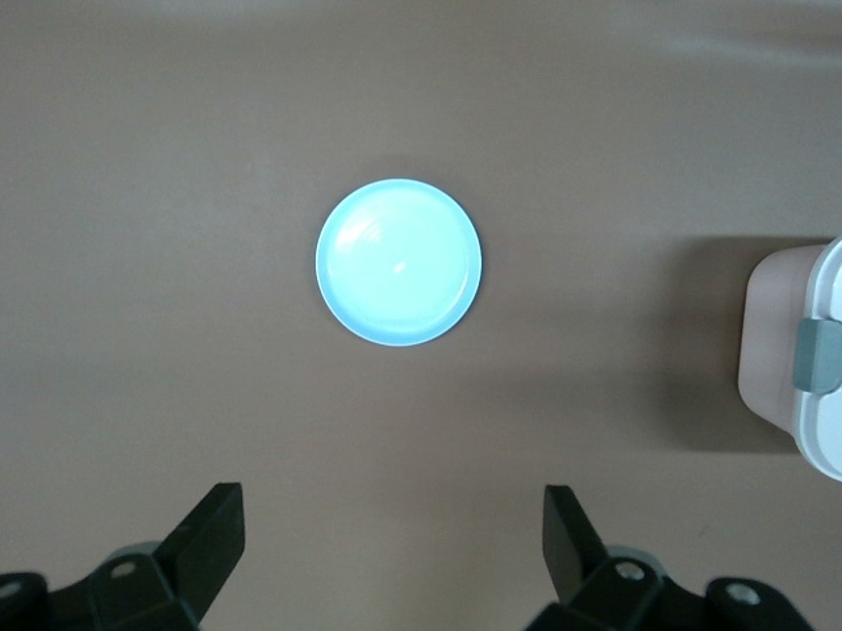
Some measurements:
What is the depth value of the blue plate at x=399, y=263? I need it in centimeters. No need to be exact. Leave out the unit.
58
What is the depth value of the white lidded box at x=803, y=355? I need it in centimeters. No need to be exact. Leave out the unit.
45
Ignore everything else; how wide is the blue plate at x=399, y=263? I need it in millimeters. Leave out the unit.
186
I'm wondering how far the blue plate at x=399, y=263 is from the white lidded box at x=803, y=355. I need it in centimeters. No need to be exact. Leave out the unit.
40
